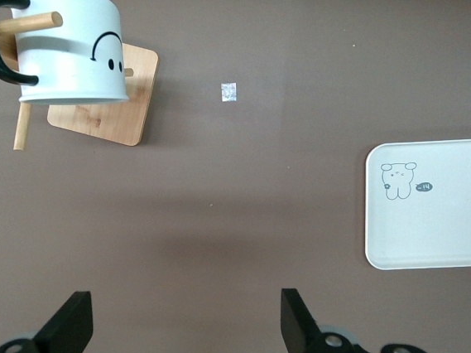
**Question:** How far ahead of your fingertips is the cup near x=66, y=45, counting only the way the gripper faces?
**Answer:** 10.2 cm

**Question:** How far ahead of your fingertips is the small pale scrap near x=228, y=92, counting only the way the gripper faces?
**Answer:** 38.6 cm

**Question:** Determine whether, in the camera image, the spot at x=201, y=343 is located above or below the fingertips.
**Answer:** below

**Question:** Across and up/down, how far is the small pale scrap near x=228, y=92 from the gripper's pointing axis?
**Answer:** 4.3 cm right and 16.8 cm up

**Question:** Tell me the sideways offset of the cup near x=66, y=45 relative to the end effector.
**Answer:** 10.3 cm left

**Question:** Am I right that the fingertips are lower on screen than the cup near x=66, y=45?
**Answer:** yes

